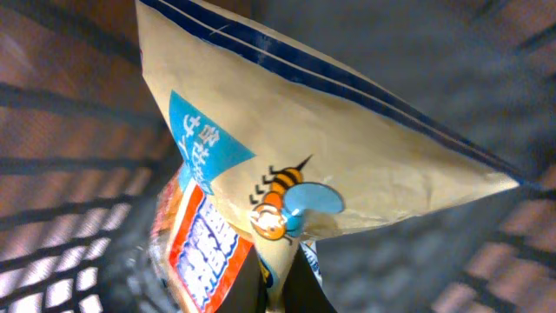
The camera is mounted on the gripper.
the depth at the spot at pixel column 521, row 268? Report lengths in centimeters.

About 16.1 centimeters.

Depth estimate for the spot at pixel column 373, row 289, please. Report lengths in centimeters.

About 22.0 centimeters.

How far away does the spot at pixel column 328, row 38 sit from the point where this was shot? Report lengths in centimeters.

About 21.5 centimeters.

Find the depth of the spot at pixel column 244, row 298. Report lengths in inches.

About 2.4 inches.

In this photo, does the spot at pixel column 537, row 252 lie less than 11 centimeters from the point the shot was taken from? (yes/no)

No.

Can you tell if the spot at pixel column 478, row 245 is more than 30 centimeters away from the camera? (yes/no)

No.

